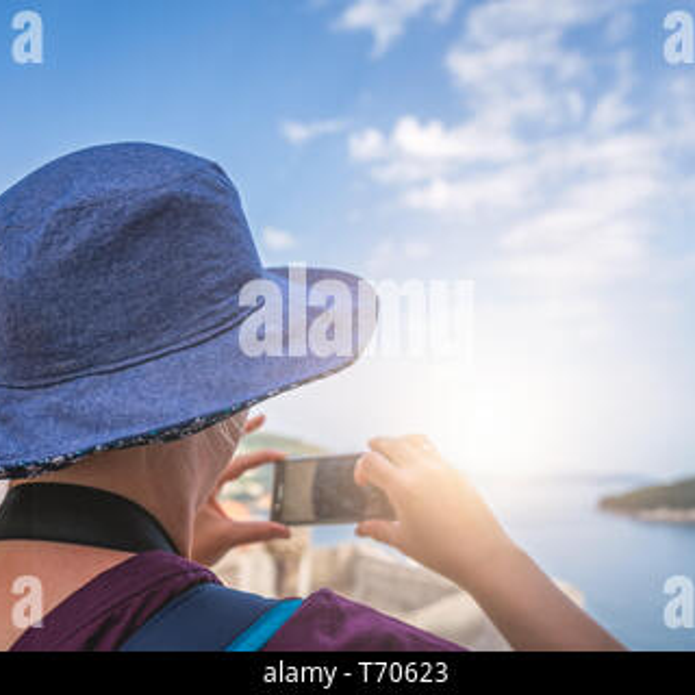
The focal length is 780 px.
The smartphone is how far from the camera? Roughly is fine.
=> The smartphone is at a depth of 81 centimeters.
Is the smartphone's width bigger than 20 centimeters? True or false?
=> False
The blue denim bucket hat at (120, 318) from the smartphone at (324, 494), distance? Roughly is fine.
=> The smartphone at (324, 494) lies at a distance from the blue denim bucket hat at (120, 318) of about 35 centimeters.
